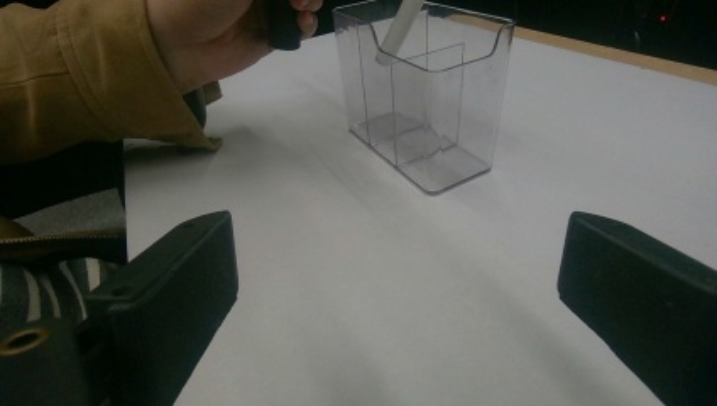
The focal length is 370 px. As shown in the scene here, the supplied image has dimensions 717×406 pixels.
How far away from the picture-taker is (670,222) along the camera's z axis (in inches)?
8.44

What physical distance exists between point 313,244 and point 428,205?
0.265 feet

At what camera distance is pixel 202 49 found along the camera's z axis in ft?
0.918

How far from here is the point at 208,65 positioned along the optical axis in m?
0.290

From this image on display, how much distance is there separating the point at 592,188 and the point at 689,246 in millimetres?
61

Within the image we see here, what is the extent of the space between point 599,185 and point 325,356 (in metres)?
0.212

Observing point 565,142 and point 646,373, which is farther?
point 565,142

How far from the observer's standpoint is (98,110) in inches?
11.18

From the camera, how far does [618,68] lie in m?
0.389

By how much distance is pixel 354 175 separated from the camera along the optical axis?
28.2 centimetres

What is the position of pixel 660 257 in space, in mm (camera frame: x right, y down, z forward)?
(56, 10, 67)

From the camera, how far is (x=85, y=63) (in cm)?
26.7

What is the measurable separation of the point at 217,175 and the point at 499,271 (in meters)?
0.223

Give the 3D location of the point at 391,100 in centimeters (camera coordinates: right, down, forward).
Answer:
(2.3, -6.9, 24.5)

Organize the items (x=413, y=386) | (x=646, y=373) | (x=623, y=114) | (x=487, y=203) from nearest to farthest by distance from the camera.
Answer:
(x=646, y=373) < (x=413, y=386) < (x=487, y=203) < (x=623, y=114)

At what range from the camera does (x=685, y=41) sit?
153.8 centimetres

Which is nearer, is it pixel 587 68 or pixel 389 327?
pixel 389 327
